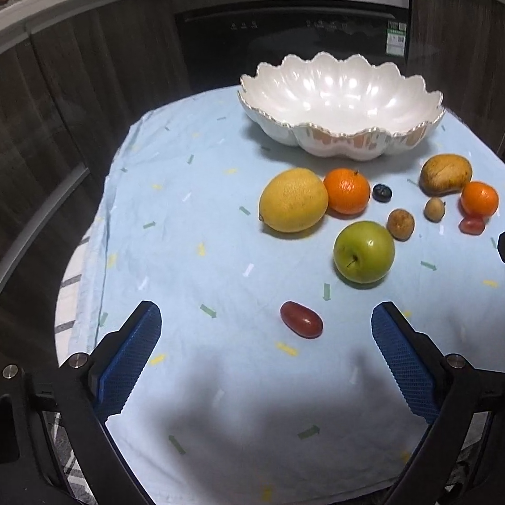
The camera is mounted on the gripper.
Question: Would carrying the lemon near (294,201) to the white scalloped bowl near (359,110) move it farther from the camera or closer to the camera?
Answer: farther

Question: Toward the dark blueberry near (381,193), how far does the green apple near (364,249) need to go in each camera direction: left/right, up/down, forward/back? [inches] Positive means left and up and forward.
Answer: (-1.9, 2.0, 3.1)

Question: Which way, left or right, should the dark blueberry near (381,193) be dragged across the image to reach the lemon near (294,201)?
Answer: left

